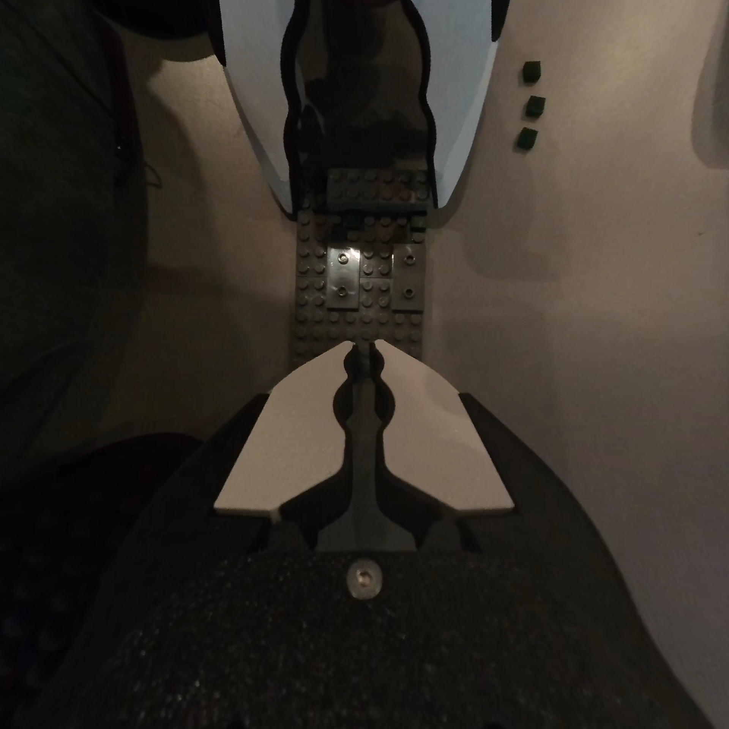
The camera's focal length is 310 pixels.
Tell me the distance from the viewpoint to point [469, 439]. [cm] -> 8 cm.
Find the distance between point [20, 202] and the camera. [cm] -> 11 cm.
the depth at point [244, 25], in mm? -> 107 mm.
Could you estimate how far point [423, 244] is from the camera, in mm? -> 150 mm.
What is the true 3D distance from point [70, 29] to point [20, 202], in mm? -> 82 mm.
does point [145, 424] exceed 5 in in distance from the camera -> Yes.
